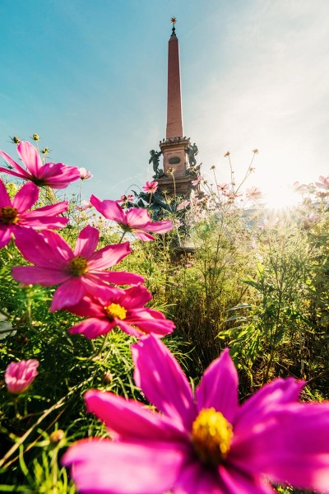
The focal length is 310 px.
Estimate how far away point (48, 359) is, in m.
0.197
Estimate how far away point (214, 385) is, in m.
0.122
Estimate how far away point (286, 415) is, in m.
0.089
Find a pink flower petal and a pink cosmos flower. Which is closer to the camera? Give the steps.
Pink flower petal: at (132, 419), depth ~ 9.5 cm
Pink cosmos flower: at (71, 264), depth ~ 15.8 cm
Comparison: 9.5 < 15.8
Answer: pink flower petal
